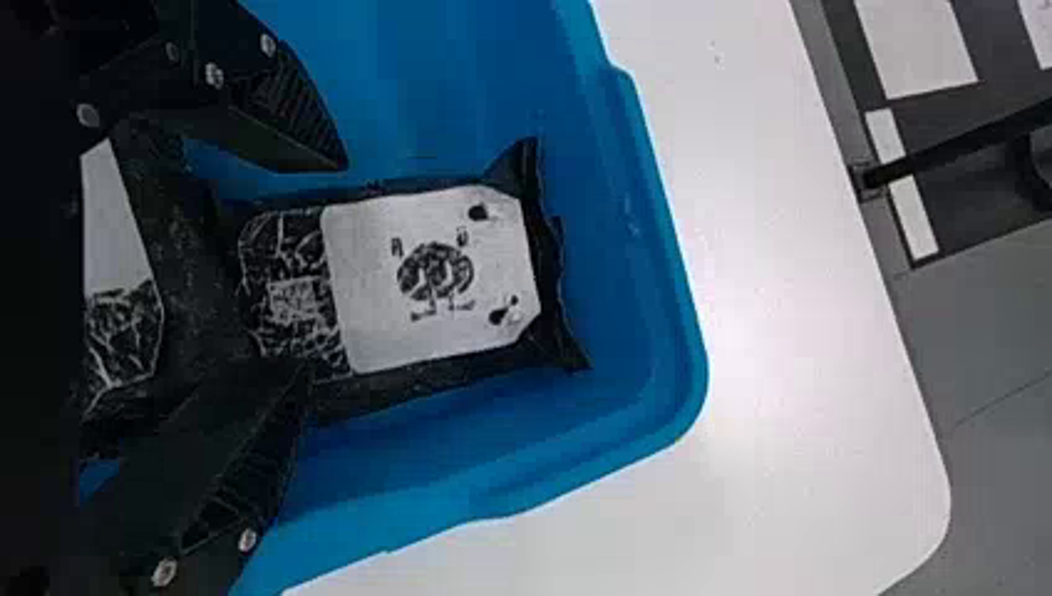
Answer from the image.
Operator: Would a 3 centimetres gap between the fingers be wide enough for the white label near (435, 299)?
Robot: Nope.
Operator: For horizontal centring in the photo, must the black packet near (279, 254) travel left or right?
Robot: Right.
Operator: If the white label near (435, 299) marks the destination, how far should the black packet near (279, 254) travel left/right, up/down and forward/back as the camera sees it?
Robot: Right 4.8 centimetres, then down 1.4 centimetres, then forward 1.0 centimetres.
